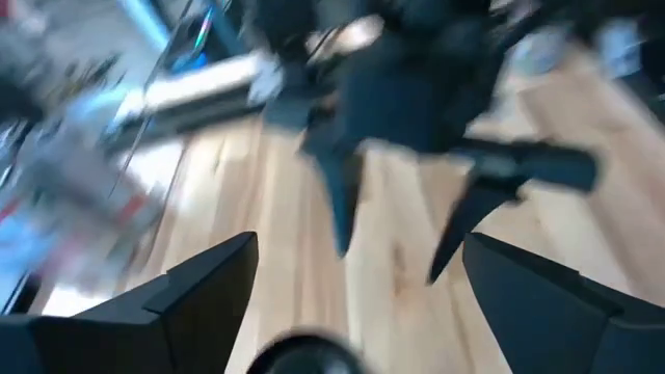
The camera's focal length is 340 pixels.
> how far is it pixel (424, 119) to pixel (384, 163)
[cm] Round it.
Approximately 26 centimeters.
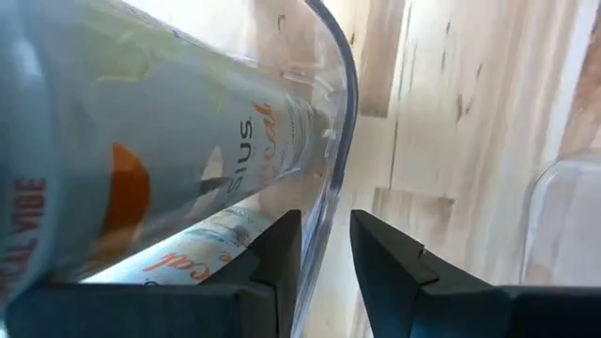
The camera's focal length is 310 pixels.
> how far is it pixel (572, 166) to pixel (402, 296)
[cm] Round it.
Approximately 15 centimeters.
